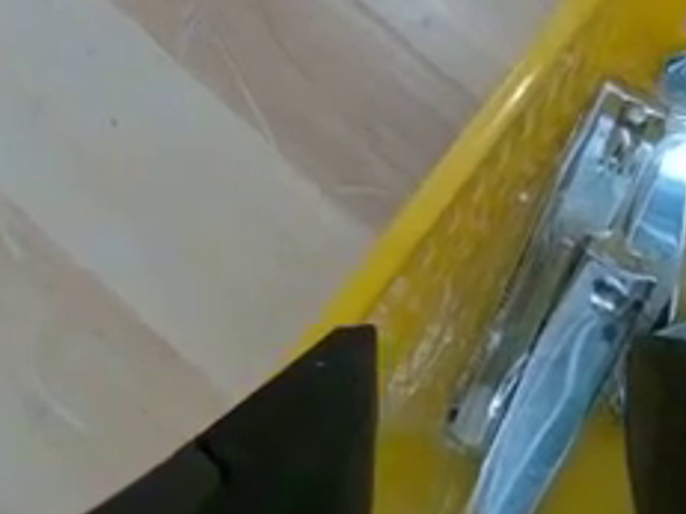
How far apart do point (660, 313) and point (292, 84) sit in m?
0.088

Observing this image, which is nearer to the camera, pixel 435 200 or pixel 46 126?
pixel 435 200

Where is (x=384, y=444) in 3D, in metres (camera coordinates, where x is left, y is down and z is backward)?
(-0.009, 0.037, -0.193)

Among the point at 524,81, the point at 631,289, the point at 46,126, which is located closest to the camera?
the point at 524,81

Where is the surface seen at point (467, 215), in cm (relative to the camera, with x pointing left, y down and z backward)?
(-2.2, -0.7, -16.6)

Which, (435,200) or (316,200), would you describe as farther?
(316,200)

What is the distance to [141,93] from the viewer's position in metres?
0.201

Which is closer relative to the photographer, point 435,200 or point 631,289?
point 435,200

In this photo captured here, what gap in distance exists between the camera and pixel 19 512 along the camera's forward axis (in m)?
0.198

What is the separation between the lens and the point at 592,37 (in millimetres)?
161

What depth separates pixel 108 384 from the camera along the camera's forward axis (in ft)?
0.652

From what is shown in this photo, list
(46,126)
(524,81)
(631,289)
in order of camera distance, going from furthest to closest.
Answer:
(46,126), (631,289), (524,81)

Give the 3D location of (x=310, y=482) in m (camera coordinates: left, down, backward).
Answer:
(0.002, 0.016, -0.071)

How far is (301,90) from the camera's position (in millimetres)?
200

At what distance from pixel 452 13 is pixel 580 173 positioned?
44 millimetres

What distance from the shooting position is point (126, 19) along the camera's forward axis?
0.663 feet

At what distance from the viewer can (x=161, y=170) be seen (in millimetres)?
200

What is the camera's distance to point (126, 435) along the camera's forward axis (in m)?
0.198

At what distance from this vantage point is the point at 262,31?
0.201m

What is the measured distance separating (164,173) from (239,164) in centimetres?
1.5

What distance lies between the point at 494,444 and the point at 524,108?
2.87 inches

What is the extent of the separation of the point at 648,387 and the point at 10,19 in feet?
0.524
